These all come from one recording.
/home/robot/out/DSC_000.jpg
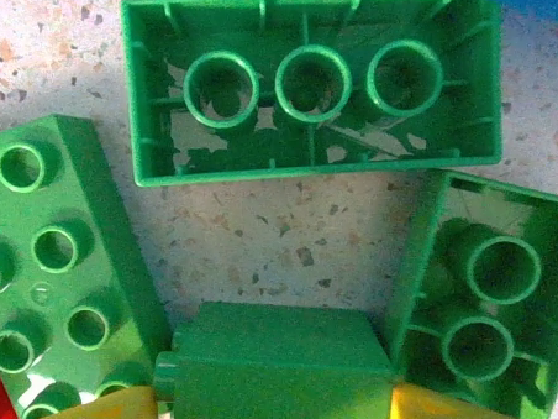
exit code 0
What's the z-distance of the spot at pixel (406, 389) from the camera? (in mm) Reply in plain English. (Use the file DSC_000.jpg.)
It's about 85 mm away.
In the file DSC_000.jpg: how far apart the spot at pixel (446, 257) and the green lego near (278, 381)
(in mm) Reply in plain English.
Looks like 45 mm.
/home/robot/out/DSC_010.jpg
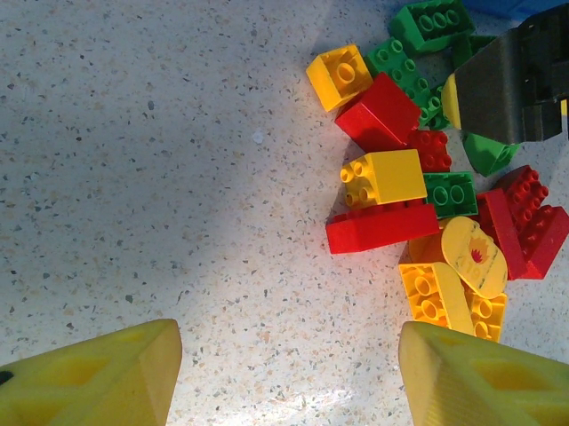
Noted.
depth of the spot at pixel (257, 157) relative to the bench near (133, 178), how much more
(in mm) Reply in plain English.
Close to 29 mm.
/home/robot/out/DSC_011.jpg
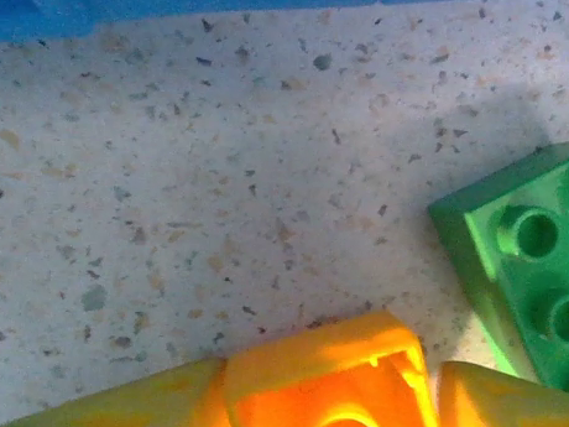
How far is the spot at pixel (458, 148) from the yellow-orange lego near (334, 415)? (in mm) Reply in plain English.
~58 mm
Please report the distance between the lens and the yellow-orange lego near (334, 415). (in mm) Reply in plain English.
73 mm or so.
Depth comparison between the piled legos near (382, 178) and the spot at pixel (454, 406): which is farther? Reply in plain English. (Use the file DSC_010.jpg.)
It's the piled legos near (382, 178).
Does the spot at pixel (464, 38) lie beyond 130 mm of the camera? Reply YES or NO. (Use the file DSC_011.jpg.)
NO
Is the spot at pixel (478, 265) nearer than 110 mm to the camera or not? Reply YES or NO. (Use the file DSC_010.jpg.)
NO
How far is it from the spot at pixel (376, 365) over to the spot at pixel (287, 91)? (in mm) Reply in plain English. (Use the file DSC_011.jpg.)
Close to 53 mm.
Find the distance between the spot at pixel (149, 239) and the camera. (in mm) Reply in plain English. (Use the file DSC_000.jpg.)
It's 111 mm away.
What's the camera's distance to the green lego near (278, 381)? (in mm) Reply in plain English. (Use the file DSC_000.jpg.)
Looks like 83 mm.
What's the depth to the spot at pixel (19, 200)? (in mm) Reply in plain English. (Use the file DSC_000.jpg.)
I'd estimate 89 mm.
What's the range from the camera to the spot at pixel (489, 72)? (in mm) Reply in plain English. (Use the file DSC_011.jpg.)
It's 96 mm away.
